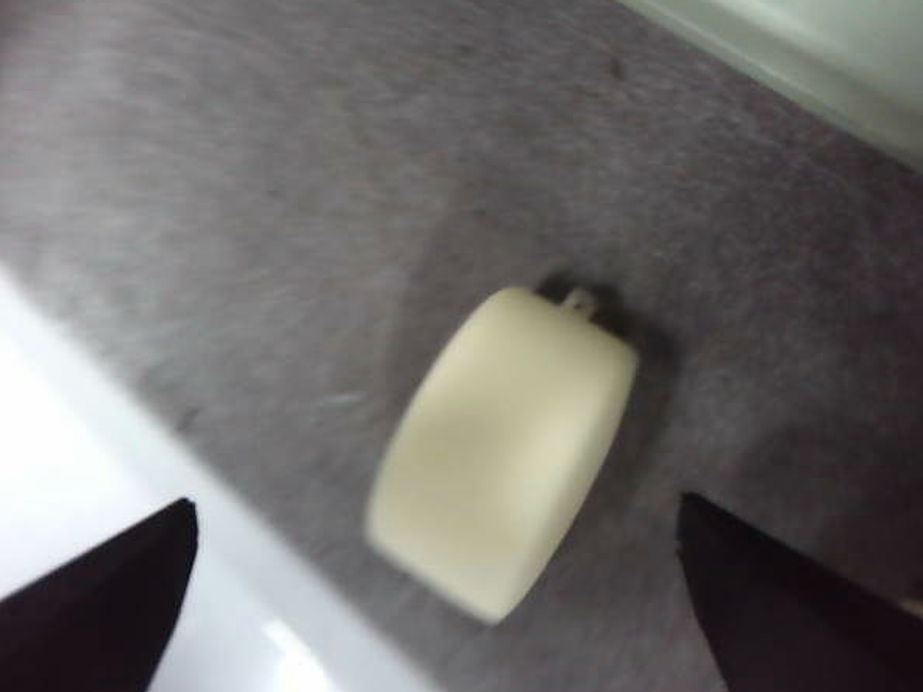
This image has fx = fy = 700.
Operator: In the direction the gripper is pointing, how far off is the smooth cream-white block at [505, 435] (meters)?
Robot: Approximately 0.007 meters
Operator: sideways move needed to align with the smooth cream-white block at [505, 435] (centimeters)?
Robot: Right by 1.1 centimeters
